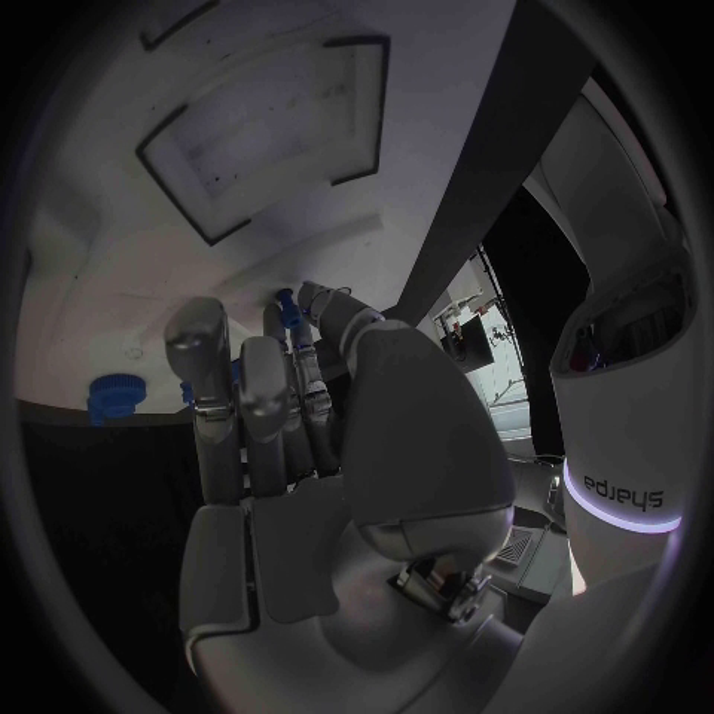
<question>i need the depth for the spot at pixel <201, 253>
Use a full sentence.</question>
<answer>The spot at pixel <201, 253> lies at roughly 7.8 centimetres from the camera.</answer>
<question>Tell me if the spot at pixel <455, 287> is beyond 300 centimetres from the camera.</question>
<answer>Nope</answer>
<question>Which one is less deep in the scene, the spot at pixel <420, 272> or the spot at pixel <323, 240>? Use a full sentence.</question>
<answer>For the spot at pixel <420, 272> versus the spot at pixel <323, 240>, closer to the camera is the spot at pixel <323, 240>.</answer>
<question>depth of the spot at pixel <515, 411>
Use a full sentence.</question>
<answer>The photo places the spot at pixel <515, 411> at a depth of 306.6 centimetres.</answer>
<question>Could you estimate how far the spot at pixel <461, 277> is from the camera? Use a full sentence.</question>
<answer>The depth of the spot at pixel <461, 277> is 152.4 centimetres.</answer>
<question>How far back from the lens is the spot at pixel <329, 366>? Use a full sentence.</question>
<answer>The spot at pixel <329, 366> sits 46.8 centimetres from the camera.</answer>
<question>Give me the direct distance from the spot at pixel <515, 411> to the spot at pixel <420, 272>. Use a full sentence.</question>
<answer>Measured point to point, the spot at pixel <515, 411> and the spot at pixel <420, 272> are 430.1 centimetres apart.</answer>
